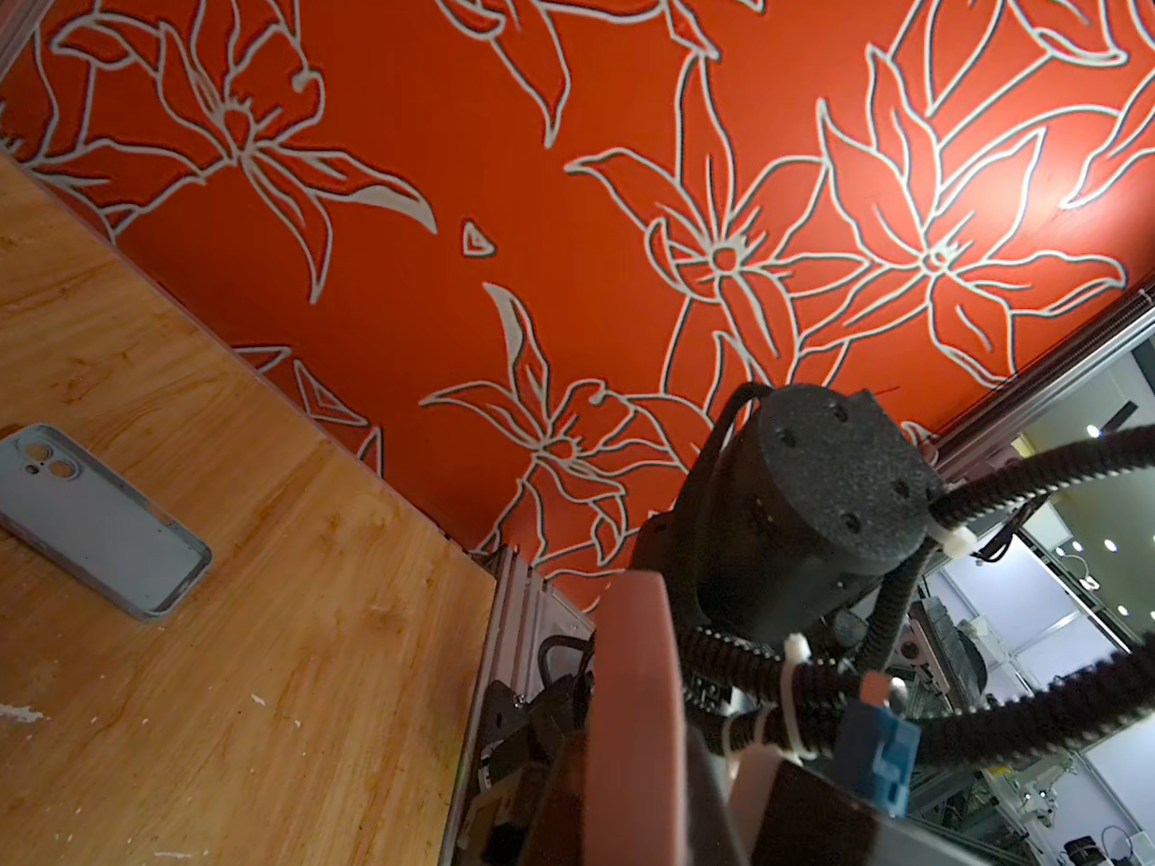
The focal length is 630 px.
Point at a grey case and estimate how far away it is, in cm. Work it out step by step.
Position in the image: (38, 483)
Endpoints: (52, 559), (113, 472)
Span in pixels = √((113 − 52)² + (559 − 472)²) = 106 px
Physical span ≈ 7.6 cm
Depth = focal length × physical span / span in pixels = 630 × 7.6 / 106 = 45.2 cm
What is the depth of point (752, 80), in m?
0.657
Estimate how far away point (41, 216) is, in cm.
57.7
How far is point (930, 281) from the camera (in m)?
0.744
